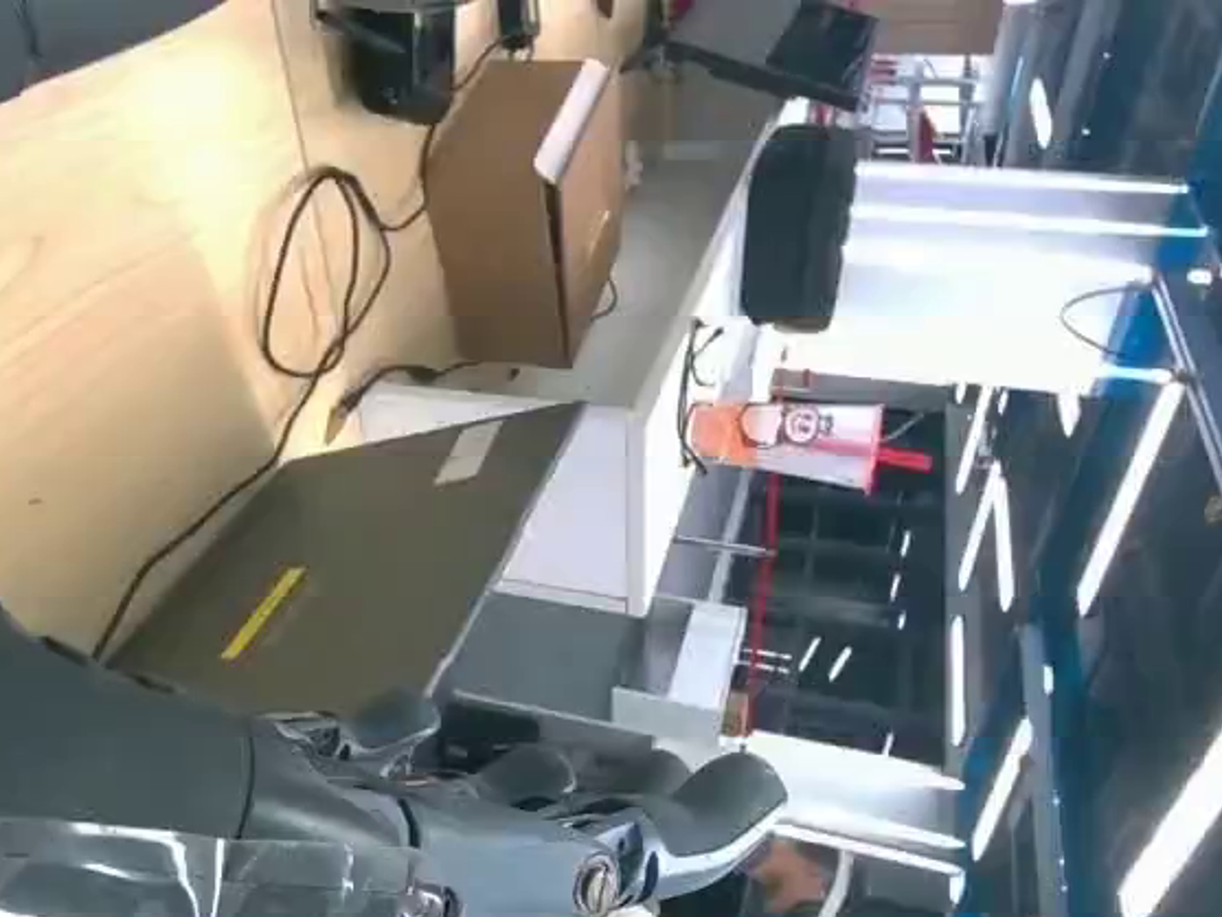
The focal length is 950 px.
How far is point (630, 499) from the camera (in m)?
0.776
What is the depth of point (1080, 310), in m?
3.938
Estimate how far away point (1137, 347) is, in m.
3.898
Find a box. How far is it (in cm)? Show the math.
Position in the image: (525, 176)
Edges: (526, 64), (526, 363)
Span in the image = 363 - 64 = 299 px
True span ≈ 28.3 cm
Distance from the camera = focal length · true span / span in the image = 950 · 28.3 / 299 = 89.9 cm
